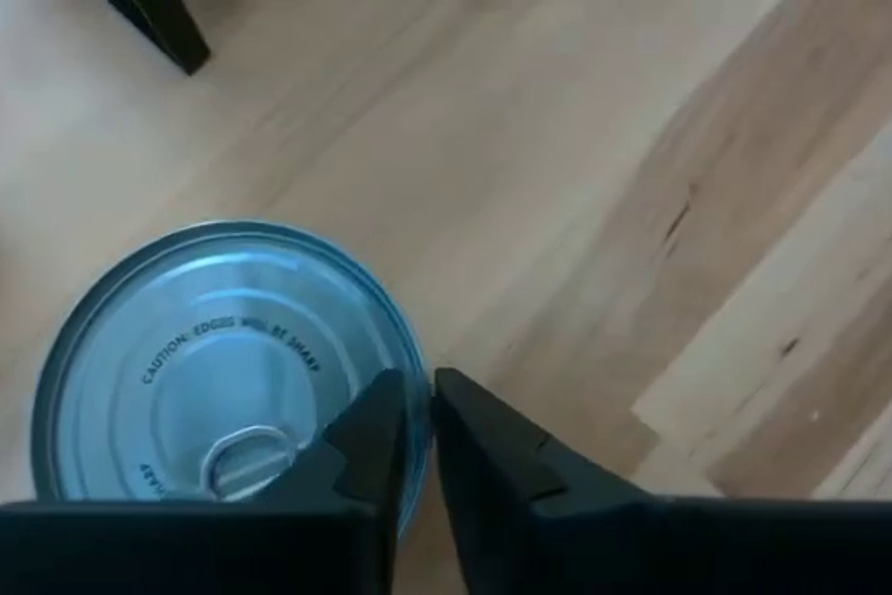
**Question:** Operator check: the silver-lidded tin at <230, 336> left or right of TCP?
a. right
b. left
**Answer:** b. left

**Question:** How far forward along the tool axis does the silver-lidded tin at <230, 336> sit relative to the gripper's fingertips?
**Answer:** 0.9 centimetres

